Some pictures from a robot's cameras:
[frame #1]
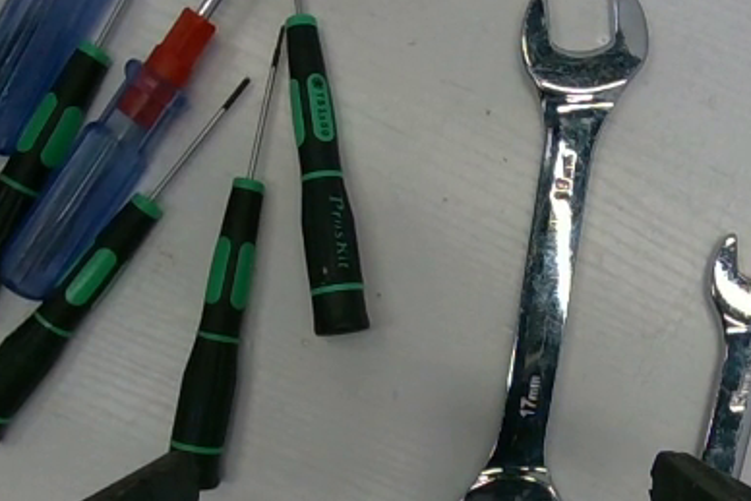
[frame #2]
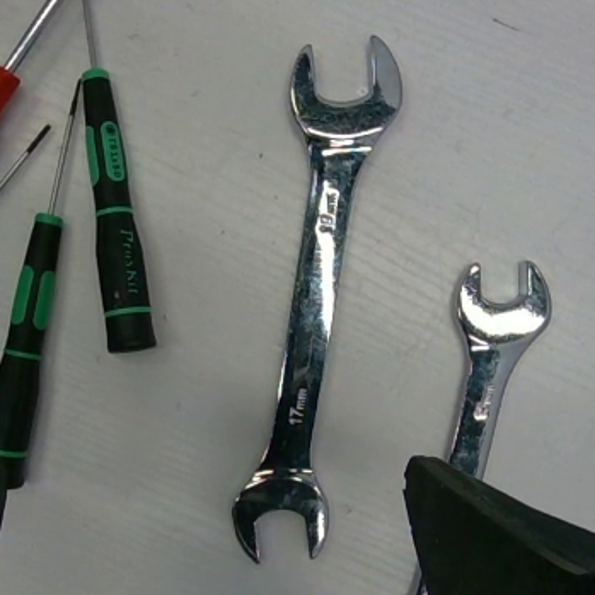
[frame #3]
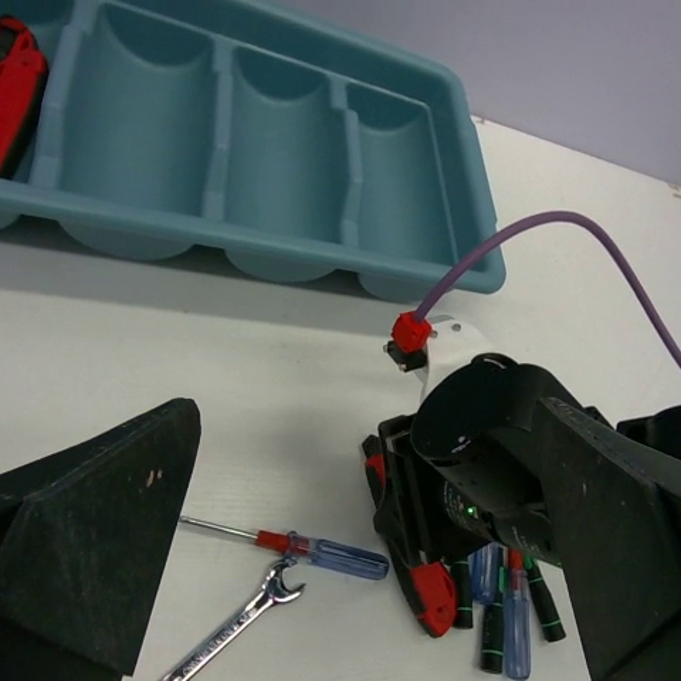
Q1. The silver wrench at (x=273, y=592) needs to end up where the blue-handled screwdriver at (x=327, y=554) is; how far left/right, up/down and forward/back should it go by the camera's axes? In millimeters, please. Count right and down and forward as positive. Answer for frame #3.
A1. (36, -20, 18)

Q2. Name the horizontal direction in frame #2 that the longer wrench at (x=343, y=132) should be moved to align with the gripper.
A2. left

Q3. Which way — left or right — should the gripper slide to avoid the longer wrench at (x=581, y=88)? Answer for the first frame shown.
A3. left

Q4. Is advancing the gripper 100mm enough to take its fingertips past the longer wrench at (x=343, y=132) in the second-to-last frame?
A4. no

